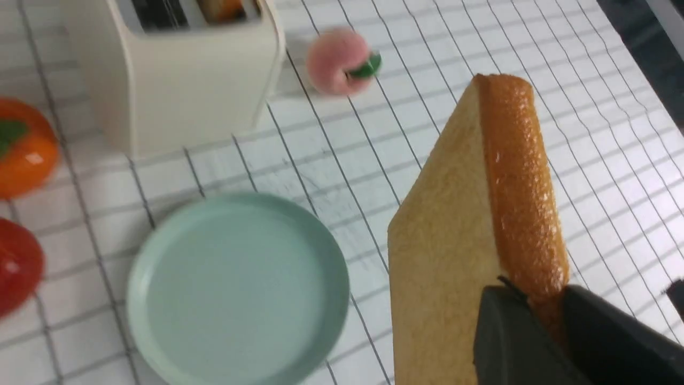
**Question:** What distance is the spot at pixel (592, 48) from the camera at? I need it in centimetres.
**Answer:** 79.8 cm, roughly.

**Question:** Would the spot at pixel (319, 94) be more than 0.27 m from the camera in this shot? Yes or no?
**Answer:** yes

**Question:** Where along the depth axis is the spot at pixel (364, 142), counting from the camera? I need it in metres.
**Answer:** Maybe 0.548 m.

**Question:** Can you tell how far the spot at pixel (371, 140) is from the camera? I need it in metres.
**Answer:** Close to 0.554 m.

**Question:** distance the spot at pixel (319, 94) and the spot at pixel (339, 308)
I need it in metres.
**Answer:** The distance is about 0.241 m.

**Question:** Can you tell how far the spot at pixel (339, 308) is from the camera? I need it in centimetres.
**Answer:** Looks like 44.5 cm.

